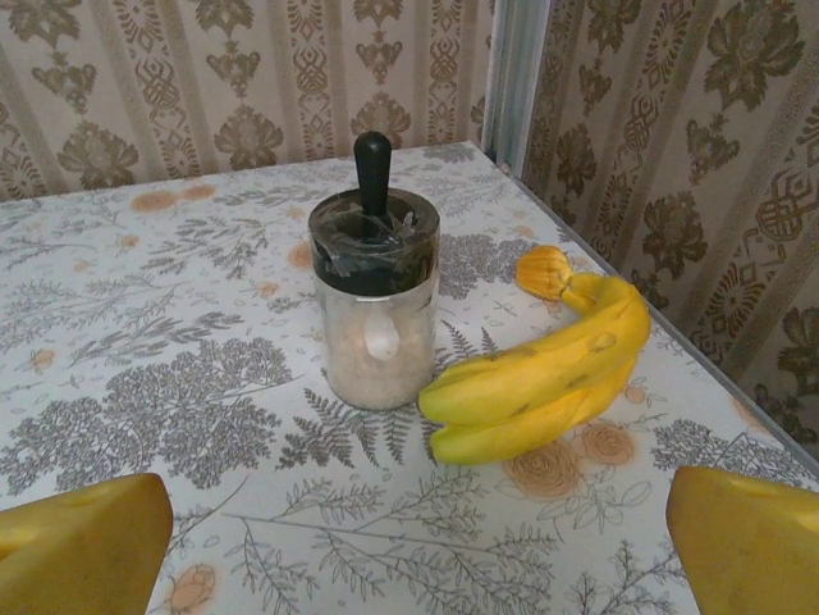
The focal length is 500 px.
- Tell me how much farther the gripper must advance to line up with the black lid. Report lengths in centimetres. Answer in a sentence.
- The approach depth from the fingertips to the black lid is about 14.9 centimetres.
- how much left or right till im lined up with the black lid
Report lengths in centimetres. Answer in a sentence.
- In the left-right direction, the black lid is displaced from the claw by 1.8 centimetres left.
